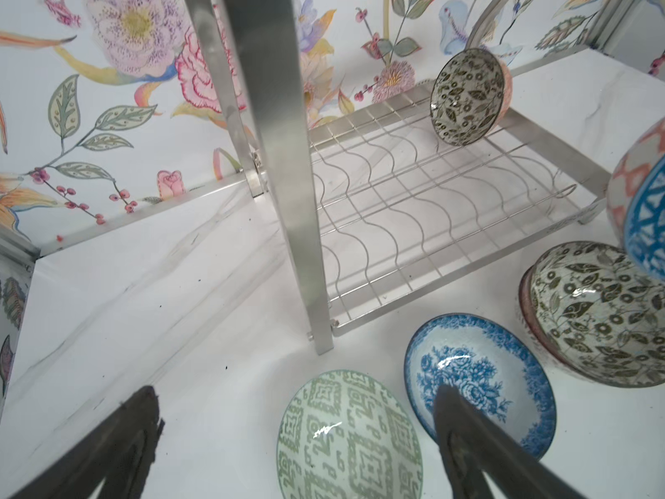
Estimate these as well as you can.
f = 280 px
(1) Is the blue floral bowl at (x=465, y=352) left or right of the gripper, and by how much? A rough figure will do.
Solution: Around 18 cm right.
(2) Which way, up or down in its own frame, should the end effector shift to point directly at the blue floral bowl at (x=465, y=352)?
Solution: Move the gripper down.
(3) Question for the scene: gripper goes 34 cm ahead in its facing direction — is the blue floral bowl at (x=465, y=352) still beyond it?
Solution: No.
